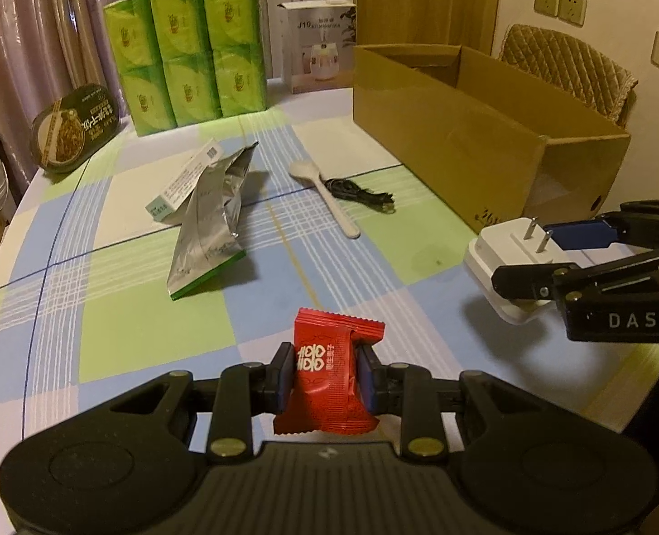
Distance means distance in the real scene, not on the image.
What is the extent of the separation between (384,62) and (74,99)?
526 mm

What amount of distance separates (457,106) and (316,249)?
0.19 m

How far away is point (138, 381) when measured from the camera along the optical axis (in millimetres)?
220

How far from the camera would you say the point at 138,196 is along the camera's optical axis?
38.6 cm

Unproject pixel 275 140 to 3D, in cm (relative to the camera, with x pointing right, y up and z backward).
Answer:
(-7.9, 18.6, -46.7)

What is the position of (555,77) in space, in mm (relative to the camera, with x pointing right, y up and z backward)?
(589, 496, -628)

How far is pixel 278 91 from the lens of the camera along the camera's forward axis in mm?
616

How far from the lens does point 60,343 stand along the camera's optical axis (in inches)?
9.32

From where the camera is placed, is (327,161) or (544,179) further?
(327,161)

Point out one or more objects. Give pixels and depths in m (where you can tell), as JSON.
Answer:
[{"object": "pale plastic spoon", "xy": [335, 208], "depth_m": 0.346}, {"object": "coiled black cable", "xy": [362, 193]}, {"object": "torn silver foil pouch", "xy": [212, 234], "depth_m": 0.263}, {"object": "small white carton", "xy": [185, 184], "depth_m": 0.346}, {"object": "red candy packet", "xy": [330, 379], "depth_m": 0.138}]

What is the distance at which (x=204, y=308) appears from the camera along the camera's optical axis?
10.61 inches

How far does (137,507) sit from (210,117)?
23.70 inches

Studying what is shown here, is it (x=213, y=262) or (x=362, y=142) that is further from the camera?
(x=362, y=142)

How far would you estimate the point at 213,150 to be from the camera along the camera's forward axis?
1.284ft

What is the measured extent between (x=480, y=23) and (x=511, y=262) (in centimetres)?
99.5

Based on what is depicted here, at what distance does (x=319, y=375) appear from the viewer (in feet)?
0.46

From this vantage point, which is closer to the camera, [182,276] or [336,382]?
[336,382]

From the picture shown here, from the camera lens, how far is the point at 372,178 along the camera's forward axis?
0.40 meters
